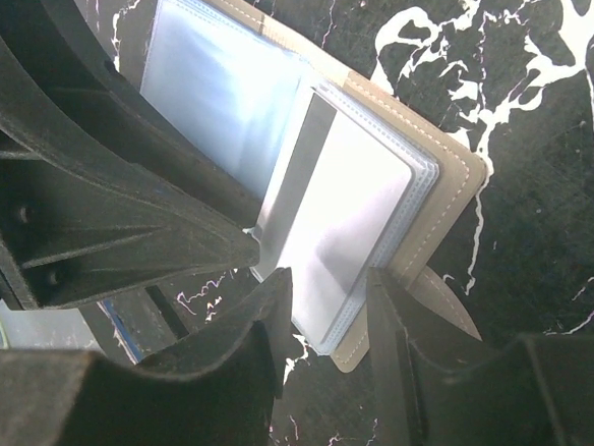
Question: Camera-to-surface at [571, 160] range in mm? Format: JSON
Answer: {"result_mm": 109}

Question: What distance is the surface at [37, 91] from the camera at in mm? Format: JSON
Answer: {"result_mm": 125}

Question: The surface at [489, 10] vs the surface at [82, 222]: is the first one nearer the camera? Format: JSON
Answer: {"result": true}

Question: Work out how far the surface at [32, 164] is from the camera's viewpoint. In mm, please. Format: JSON
Answer: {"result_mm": 134}

Question: Which is more close to camera, the surface at [584, 398] or the surface at [461, 301]? Format: JSON
Answer: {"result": "surface at [584, 398]"}

